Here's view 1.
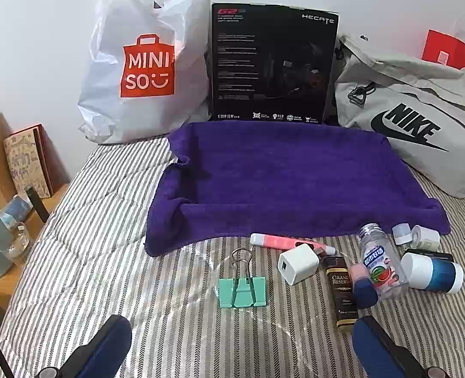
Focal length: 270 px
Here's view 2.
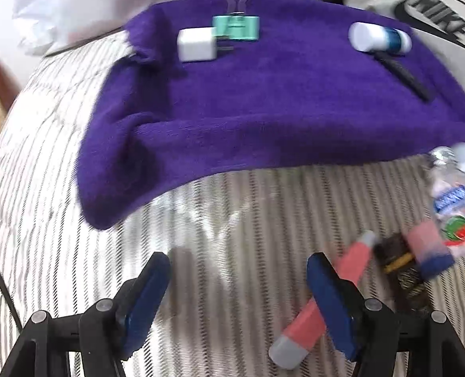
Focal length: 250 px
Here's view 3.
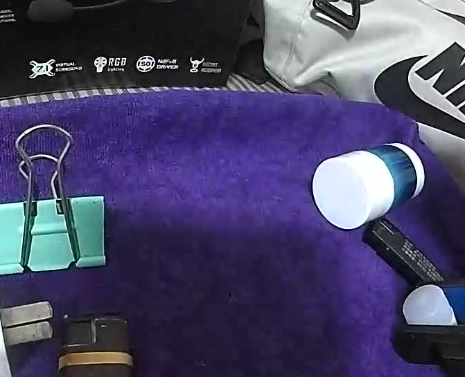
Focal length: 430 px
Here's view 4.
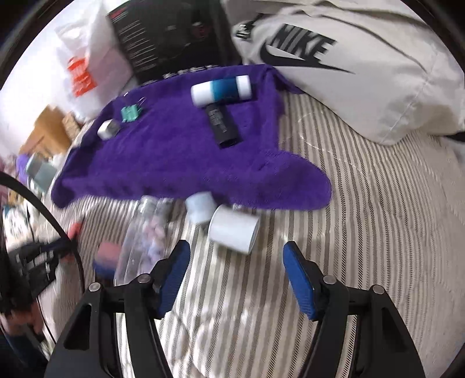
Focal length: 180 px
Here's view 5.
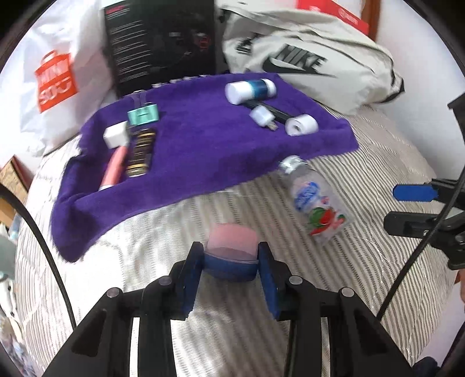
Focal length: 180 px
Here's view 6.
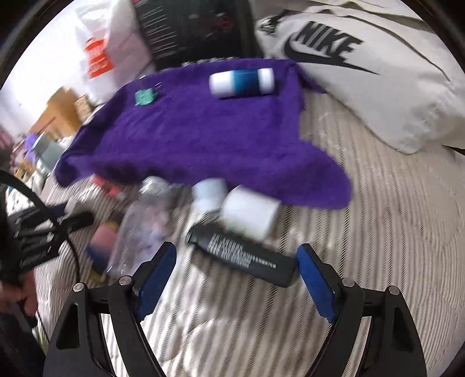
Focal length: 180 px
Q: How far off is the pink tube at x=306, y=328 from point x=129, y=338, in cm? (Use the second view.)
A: Just about 8.0 centimetres.
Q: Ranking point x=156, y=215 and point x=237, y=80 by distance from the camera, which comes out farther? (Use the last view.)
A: It's point x=237, y=80.
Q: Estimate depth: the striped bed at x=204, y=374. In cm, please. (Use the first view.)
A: 16.9 centimetres or so.
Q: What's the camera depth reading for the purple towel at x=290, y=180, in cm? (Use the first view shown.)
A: Maybe 35.7 centimetres.
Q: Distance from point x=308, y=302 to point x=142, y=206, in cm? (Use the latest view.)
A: That's roughly 13.9 centimetres.
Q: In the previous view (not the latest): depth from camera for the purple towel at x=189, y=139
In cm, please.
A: Around 20.7 centimetres.
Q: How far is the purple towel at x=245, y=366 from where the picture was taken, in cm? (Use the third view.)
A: Somewhere near 14.3 centimetres.
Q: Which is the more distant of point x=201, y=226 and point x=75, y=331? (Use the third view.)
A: point x=201, y=226
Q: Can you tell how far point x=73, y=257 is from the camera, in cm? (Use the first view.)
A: 26.7 centimetres, roughly.
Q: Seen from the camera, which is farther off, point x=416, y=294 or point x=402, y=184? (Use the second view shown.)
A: Looks like point x=402, y=184.
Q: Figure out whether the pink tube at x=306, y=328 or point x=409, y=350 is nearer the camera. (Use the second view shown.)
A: Point x=409, y=350 is in front.
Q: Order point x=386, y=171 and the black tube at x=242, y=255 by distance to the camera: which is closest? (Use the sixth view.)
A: That's the black tube at x=242, y=255.
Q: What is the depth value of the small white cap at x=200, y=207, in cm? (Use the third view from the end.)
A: It's roughly 14.0 centimetres from the lens.
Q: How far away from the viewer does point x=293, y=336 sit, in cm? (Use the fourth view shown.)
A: Estimated at 10.1 centimetres.
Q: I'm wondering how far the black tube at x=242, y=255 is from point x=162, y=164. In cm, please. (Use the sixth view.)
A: Roughly 9.3 centimetres.
